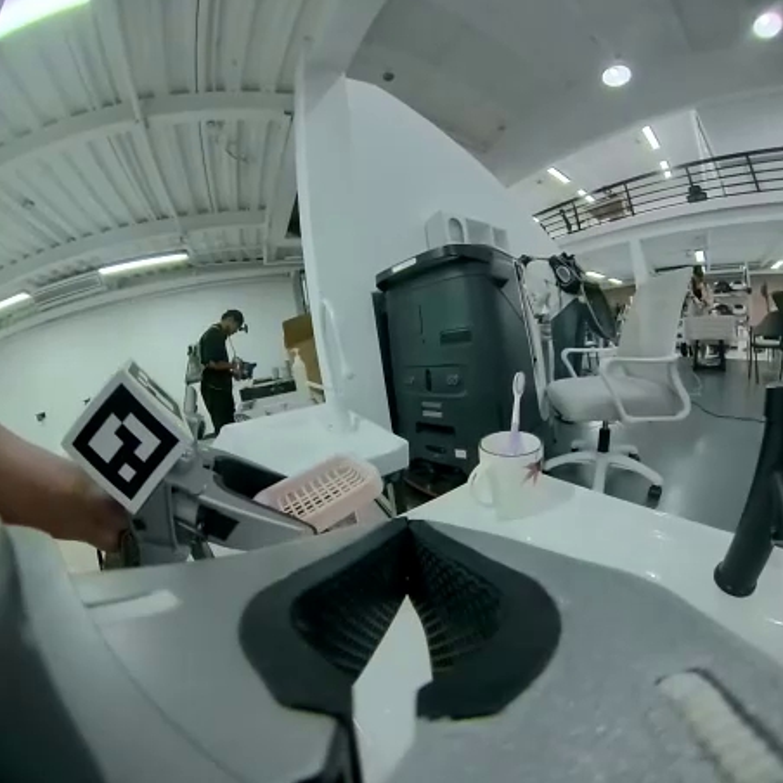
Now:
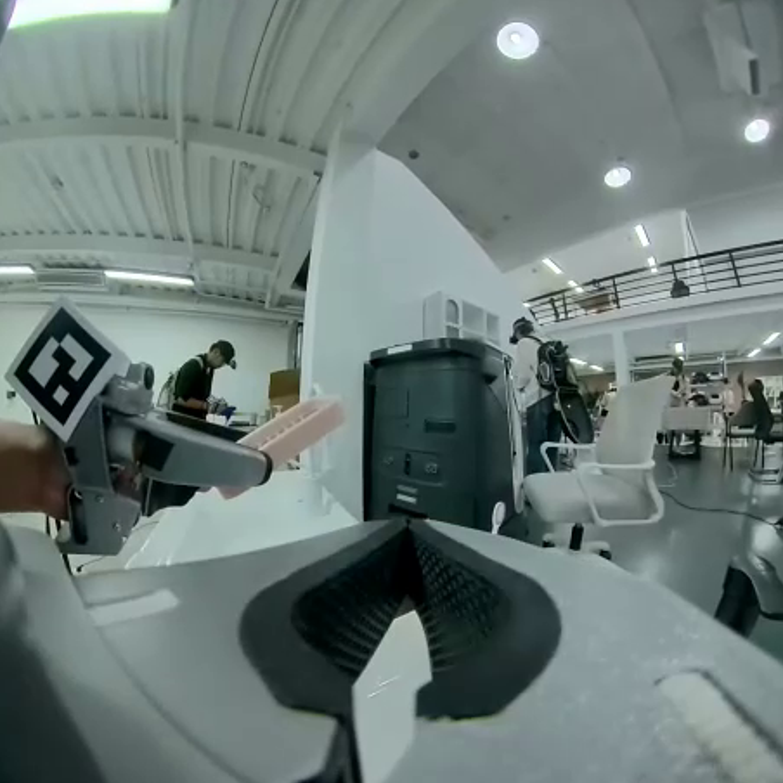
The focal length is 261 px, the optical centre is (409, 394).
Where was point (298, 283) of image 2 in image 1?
[292, 230]
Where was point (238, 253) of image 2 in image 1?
[225, 215]
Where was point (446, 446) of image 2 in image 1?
[464, 355]
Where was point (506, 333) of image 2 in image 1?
[516, 248]
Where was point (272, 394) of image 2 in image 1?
[288, 343]
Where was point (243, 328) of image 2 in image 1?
[246, 288]
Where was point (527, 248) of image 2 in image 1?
[528, 158]
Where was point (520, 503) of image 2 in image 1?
[545, 410]
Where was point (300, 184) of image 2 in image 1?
[273, 128]
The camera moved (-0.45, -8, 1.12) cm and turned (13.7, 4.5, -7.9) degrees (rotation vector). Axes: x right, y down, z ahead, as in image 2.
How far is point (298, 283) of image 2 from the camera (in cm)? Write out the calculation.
Same point in image 1: (292, 230)
Lens distortion: too large to triangulate
Estimated depth ≈ 312.1 cm
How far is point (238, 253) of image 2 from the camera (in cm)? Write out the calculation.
Same point in image 1: (225, 215)
Lens distortion: too large to triangulate
Estimated depth ≈ 252.3 cm
